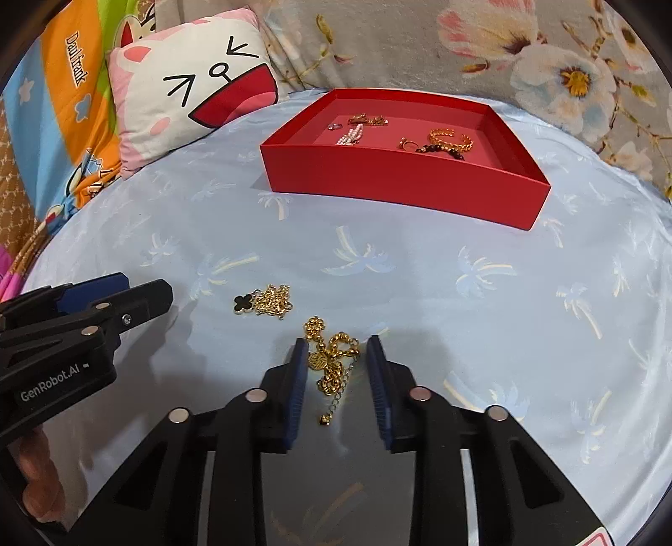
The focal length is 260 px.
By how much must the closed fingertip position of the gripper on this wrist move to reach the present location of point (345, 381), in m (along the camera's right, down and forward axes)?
(0.003, 0.011, -0.010)

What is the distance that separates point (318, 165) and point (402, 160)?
0.07 meters

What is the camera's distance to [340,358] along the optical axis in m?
0.13

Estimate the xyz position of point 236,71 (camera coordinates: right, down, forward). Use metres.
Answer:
(-0.188, -0.393, 0.337)

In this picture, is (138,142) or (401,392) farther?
(138,142)

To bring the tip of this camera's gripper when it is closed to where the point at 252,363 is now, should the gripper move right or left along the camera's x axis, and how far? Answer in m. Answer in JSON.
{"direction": "left", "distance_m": 0.046}

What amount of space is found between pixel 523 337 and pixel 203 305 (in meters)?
0.20

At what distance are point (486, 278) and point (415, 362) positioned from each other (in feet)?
0.26

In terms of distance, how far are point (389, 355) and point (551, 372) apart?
10.1cm

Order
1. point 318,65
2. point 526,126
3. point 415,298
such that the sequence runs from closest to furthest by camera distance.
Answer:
point 415,298 → point 526,126 → point 318,65

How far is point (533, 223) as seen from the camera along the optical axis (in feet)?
0.56

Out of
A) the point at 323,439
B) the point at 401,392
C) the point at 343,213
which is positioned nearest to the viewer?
the point at 401,392

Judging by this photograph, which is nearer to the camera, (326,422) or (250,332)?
(326,422)

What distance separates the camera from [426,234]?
7.10 inches

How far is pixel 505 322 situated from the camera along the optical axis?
130 millimetres

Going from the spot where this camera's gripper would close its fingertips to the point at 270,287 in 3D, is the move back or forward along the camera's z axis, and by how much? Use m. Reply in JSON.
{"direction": "forward", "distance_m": 0.027}

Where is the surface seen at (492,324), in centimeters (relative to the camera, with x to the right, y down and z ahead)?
(9.0, 2.5, 13.1)

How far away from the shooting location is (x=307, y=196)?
218 mm

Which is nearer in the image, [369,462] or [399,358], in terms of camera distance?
[369,462]

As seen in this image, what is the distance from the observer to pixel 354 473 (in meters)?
0.09

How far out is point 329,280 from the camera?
0.16 m

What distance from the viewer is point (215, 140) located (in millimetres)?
360

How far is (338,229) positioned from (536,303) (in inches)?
5.97

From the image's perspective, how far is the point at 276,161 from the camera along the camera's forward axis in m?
0.20

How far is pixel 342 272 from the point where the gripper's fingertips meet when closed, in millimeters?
54

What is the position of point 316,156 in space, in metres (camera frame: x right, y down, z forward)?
(-0.017, -0.099, 0.187)

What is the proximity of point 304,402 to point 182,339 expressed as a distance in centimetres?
8.4
